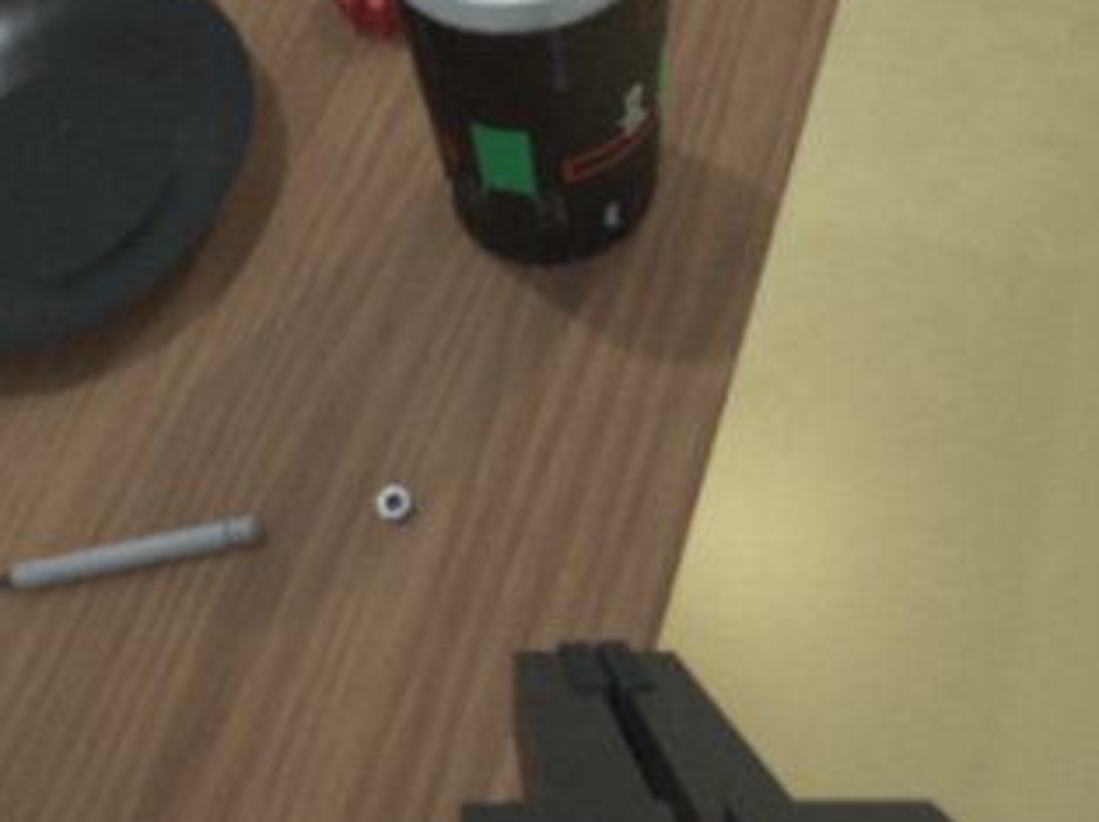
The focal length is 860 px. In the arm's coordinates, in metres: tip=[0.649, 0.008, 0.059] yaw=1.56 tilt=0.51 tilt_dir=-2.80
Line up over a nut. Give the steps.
Nut: at (400, 512)
Spot straight below the gripper: (600, 721)
Offset right in the picture ≈ -0.059 m
Offset up in the picture ≈ 0.064 m
Picture right, in the arm's axes = (cos(yaw), sin(yaw)) = (cos(1.56), sin(1.56)) = (0.011, 1.000)
Picture up, in the arm's axes = (-sin(yaw), cos(yaw)) = (-1.000, 0.011)
Move = offset right × picture right + offset up × picture up = -0.059 × (0.011, 1.000) + 0.064 × (-1.000, 0.011) = (-0.065, -0.058) m
New position = tip + move = (0.649, 0.008) + (-0.065, -0.058) = (0.584, -0.050) m
Distance to move = √((-0.065)² + (-0.058)²) = 0.087 m
Lined up already (within 0.02 m)? 0.087 ≥ 0.02, so no
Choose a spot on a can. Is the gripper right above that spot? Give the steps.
Can: at (540, 26)
Spot straight below the gripper: (600, 721)
Offset right in the picture ≈ -0.003 m
Offset up in the picture ≈ 0.150 m
Picture right, in the arm's axes = (cos(yaw), sin(yaw)) = (cos(1.56), sin(1.56)) = (0.011, 1.000)
Picture up, in the arm's axes = (-sin(yaw), cos(yaw)) = (-1.000, 0.011)
Move = offset right × picture right + offset up × picture up = -0.003 × (0.011, 1.000) + 0.150 × (-1.000, 0.011) = (-0.150, -0.001) m
New position = tip + move = (0.649, 0.008) + (-0.150, -0.001) = (0.499, 0.007) m
Distance to move = √((-0.150)² + (-0.001)²) = 0.150 m
Lined up (within 0.02 m)? 0.150 ≥ 0.02, so no
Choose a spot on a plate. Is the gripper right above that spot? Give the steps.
Plate: at (33, 162)
Spot straight below the gripper: (600, 721)
Offset right in the picture ≈ -0.218 m
Offset up in the picture ≈ 0.225 m
Picture right, in the arm's axes = (cos(yaw), sin(yaw)) = (cos(1.56), sin(1.56)) = (0.011, 1.000)
Picture up, in the arm's axes = (-sin(yaw), cos(yaw)) = (-1.000, 0.011)
Move = offset right × picture right + offset up × picture up = -0.218 × (0.011, 1.000) + 0.225 × (-1.000, 0.011) = (-0.227, -0.216) m
New position = tip + move = (0.649, 0.008) + (-0.227, -0.216) = (0.422, -0.208) m
Distance to move = √((-0.227)² + (-0.216)²) = 0.313 m
Lined up (within 0.02 m)? 0.313 ≥ 0.02, so no
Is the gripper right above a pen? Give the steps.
Pen: at (131, 554)
Spot straight below the gripper: (600, 721)
Offset right in the picture ≈ -0.148 m
Offset up in the picture ≈ 0.053 m
Picture right, in the arm's axes = (cos(yaw), sin(yaw)) = (cos(1.56), sin(1.56)) = (0.011, 1.000)
Picture up, in the arm's axes = (-sin(yaw), cos(yaw)) = (-1.000, 0.011)
Move = offset right × picture right + offset up × picture up = -0.148 × (0.011, 1.000) + 0.053 × (-1.000, 0.011) = (-0.055, -0.147) m
New position = tip + move = (0.649, 0.008) + (-0.055, -0.147) = (0.594, -0.139) m
Distance to move = √((-0.055)² + (-0.147)²) = 0.157 m
Lined up (within 0.02 m)? 0.157 ≥ 0.02, so no
